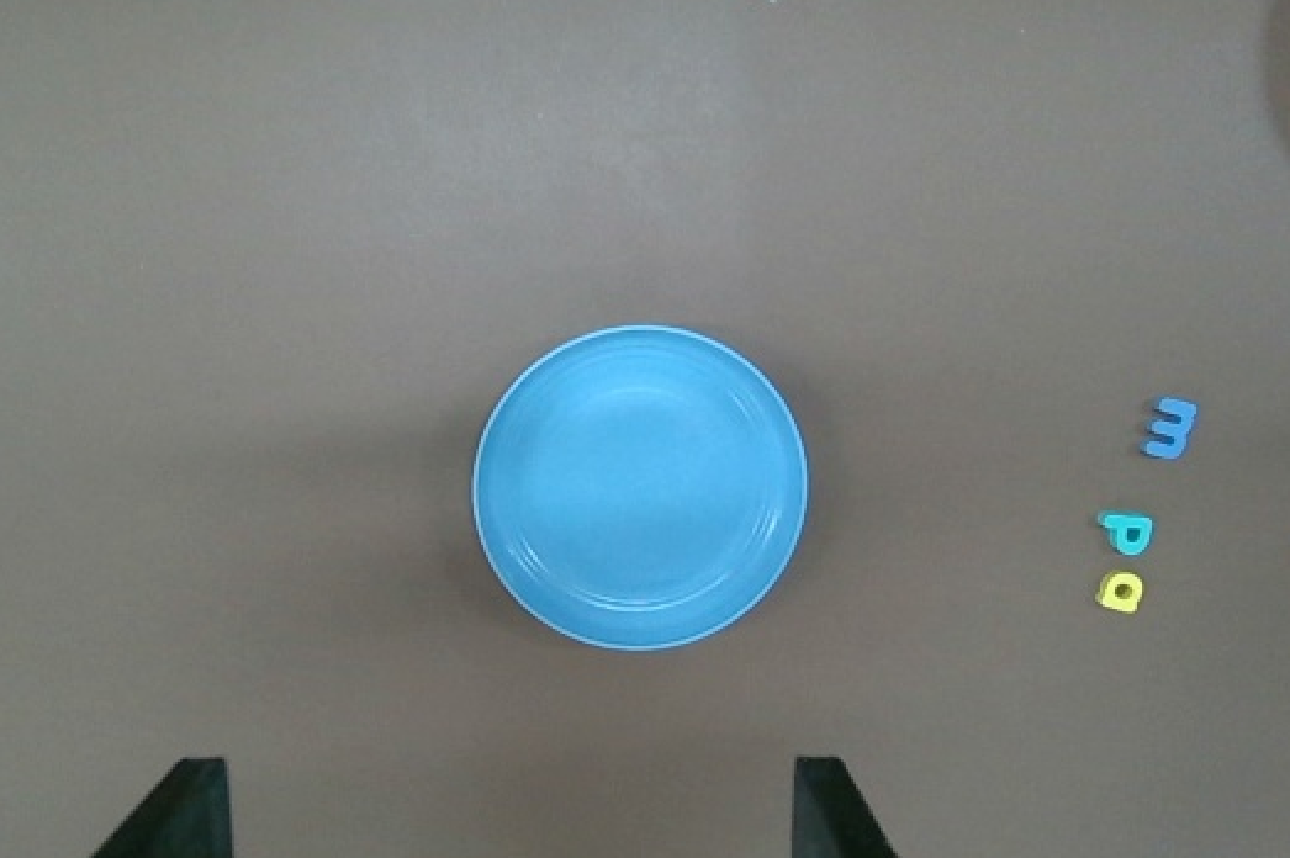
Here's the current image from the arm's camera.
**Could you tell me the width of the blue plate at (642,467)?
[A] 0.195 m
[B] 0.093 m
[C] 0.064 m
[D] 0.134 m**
[A] 0.195 m

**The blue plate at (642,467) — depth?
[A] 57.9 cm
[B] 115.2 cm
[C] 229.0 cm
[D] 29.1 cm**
[A] 57.9 cm

